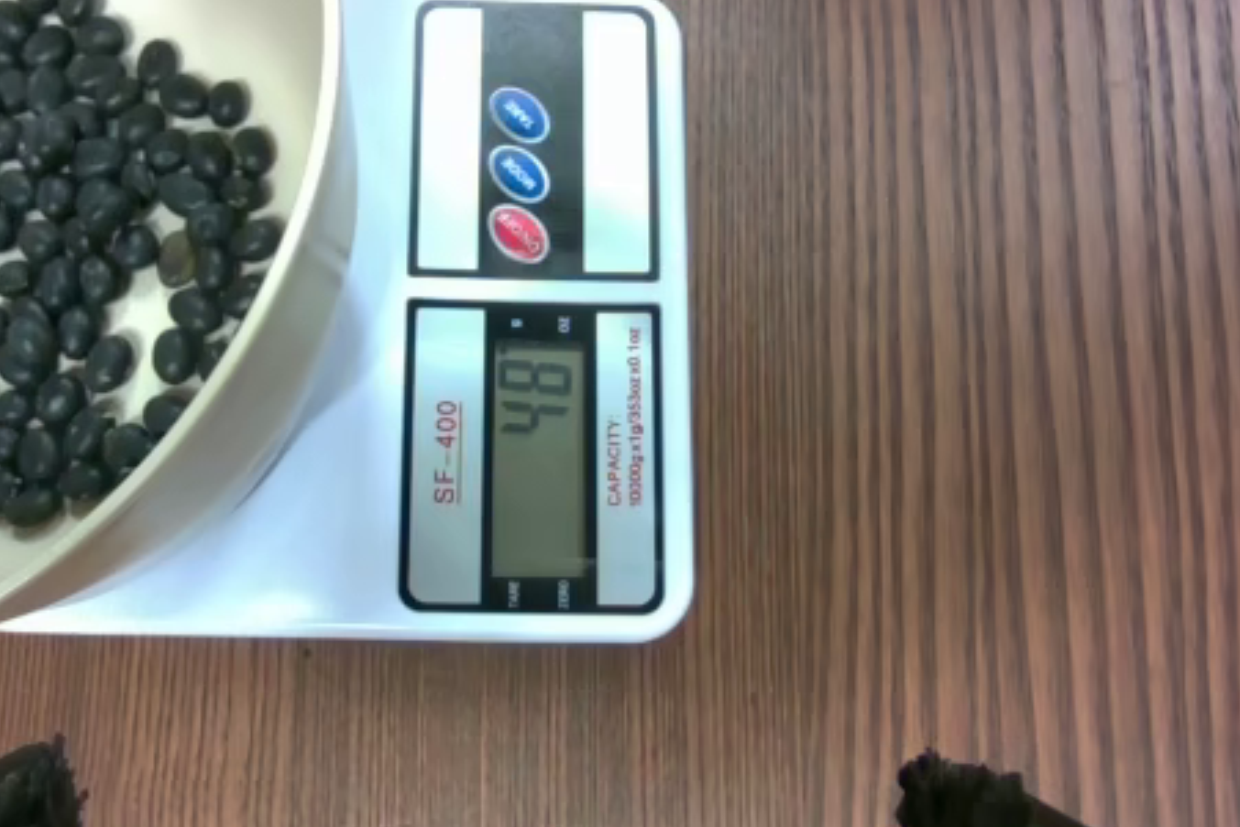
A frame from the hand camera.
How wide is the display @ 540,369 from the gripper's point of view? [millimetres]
about 20 millimetres

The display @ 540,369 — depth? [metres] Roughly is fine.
about 0.20 metres

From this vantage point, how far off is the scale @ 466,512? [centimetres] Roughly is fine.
about 19 centimetres

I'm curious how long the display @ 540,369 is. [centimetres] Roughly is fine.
about 5 centimetres

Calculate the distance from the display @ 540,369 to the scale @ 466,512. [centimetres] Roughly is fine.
about 4 centimetres

